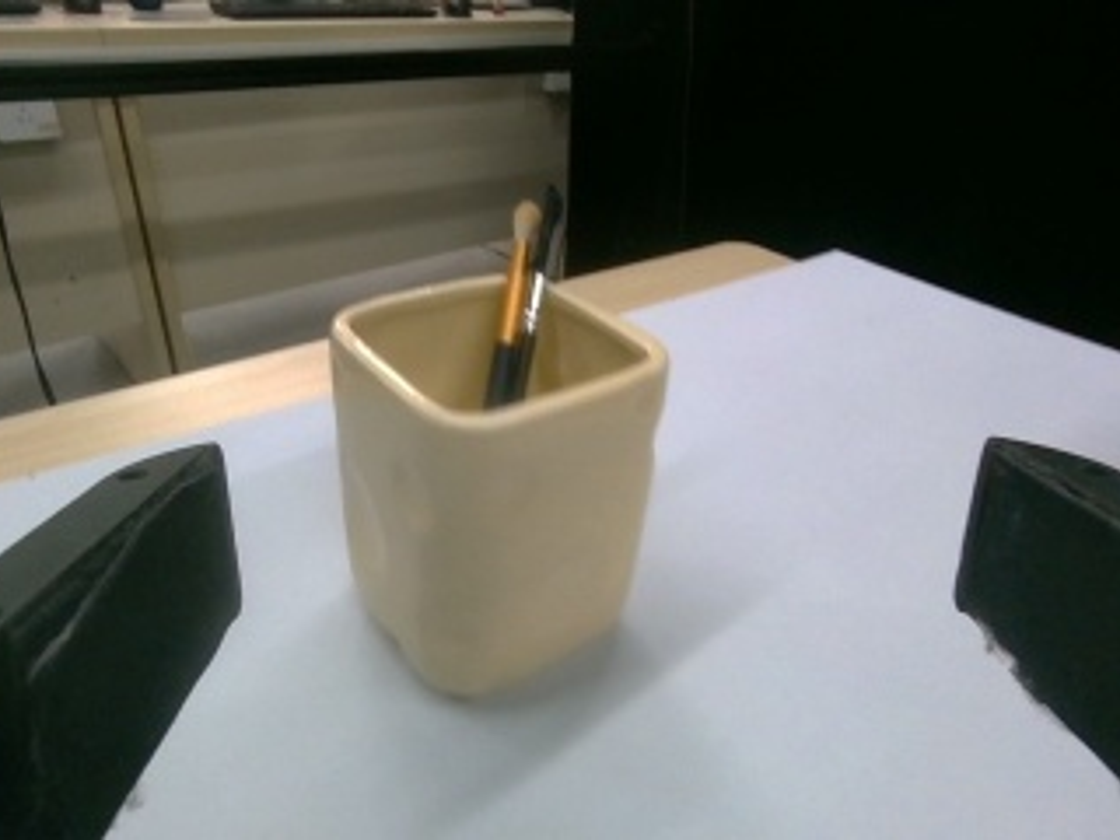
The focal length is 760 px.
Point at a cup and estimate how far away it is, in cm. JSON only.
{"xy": [491, 498], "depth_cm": 19.5}
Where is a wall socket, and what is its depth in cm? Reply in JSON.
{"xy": [8, 120], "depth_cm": 110.6}
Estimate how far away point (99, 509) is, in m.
0.073
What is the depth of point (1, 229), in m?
1.137
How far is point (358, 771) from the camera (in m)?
0.221
